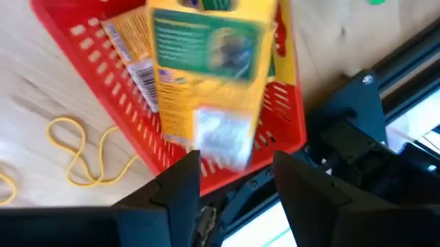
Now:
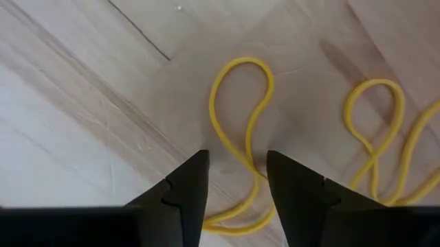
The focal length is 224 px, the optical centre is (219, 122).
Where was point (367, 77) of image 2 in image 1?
[57, 116]
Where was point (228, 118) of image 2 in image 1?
out of view
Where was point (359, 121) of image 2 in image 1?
[63, 138]
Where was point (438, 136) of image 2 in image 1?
[117, 145]
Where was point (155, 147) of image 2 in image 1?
out of view
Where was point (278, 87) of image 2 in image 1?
out of view
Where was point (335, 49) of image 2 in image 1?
[28, 102]
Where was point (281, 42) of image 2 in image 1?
out of view
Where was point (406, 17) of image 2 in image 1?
[67, 88]
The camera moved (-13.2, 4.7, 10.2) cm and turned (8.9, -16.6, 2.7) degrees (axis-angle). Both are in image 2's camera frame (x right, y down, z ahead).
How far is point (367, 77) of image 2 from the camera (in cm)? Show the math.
In image 1: (57, 116)
Lens distortion: small
With the camera's turn undone = (57, 116) rotated by (-8.9, 16.6, -2.7) degrees = (140, 155)
Shift in x = 140 - 367 = -227 px
Pixels from centre = 140 - 219 = -79 px
Depth = (focal length * move right - pixels from centre * move ahead) / shift = (224 * (-13.2) - (-79) * 10.2) / (-227) = (-2956.8 - (-805.8)) / (-227) = -2151 / (-227) = 9.5 cm
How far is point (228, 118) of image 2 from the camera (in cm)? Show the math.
In image 1: out of view, so can't triangulate
Depth: about 9.7 cm
